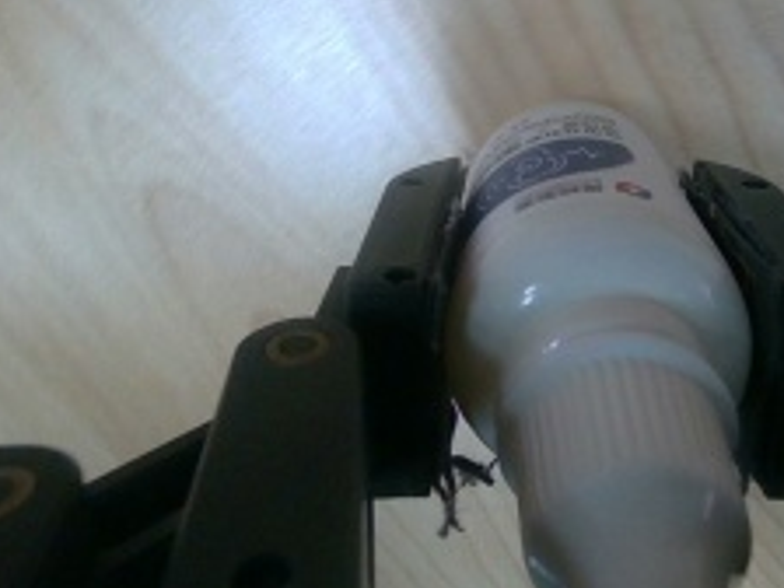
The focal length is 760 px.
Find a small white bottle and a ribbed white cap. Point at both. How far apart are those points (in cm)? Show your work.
Small white bottle: pixel (596, 344), depth: about 6.7 cm
Ribbed white cap: pixel (617, 446), depth: about 6.0 cm
Offset across the image: about 0.6 cm
Depth offset = 6.7 - 6.0 = 0.7 cm
Distance = sqrt(offset across the image^2 + depth offset^2) = sqrt(0.6^2 + 0.7^2) = 0.9 cm
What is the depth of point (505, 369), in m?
0.073
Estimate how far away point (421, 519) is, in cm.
15.7
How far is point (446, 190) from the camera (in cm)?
9.7
